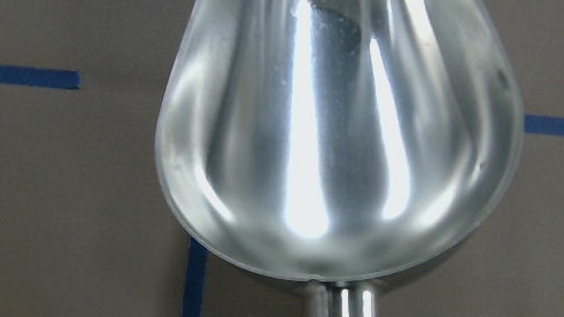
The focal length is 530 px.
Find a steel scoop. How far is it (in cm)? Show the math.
Location: (340, 133)
Edge pixels: (156, 136), (457, 242)
Size in the image = √((457 - 156)² + (242 - 136)²) = 319 px
Real size ≈ 8.8 cm
Distance = focal length × real size / size in the image = 530 × 8.8 / 319 = 14.6 cm
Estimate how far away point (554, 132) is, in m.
0.281
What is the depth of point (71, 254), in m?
0.269
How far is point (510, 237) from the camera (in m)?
0.275
